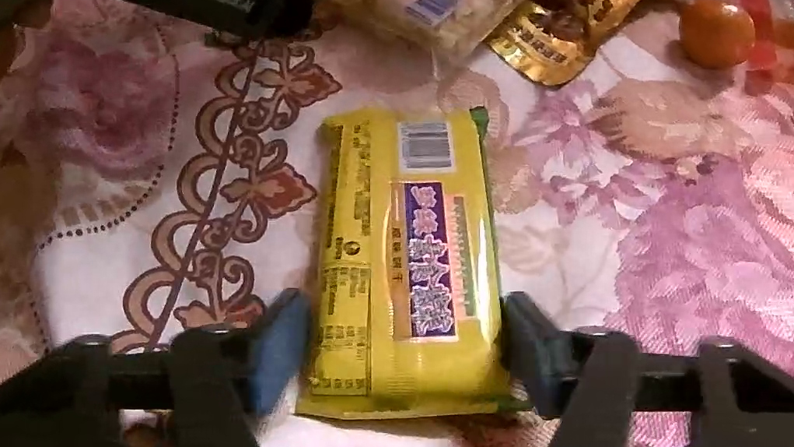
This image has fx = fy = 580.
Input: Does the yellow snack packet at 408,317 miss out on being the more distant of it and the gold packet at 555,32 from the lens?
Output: yes
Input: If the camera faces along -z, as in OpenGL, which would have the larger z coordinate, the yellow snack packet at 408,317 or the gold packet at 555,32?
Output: the yellow snack packet
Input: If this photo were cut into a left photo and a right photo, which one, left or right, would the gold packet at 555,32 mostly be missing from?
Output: left
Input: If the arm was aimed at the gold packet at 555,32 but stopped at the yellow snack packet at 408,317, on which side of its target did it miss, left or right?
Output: left
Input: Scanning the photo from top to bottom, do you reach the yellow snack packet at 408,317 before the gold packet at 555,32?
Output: no
